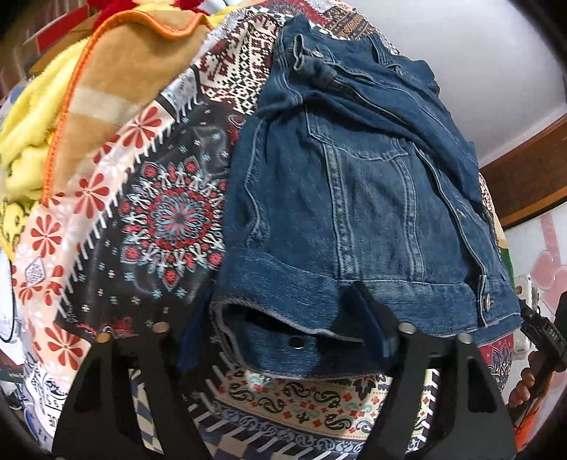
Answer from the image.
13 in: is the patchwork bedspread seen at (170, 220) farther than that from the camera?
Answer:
no
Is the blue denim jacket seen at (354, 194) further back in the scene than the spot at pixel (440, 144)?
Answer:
no
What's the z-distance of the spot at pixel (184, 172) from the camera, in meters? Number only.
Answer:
0.161
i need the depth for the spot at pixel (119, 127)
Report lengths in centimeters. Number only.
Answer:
13.2
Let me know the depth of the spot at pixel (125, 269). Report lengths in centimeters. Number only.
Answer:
12.2
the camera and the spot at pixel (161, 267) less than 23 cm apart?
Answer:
yes
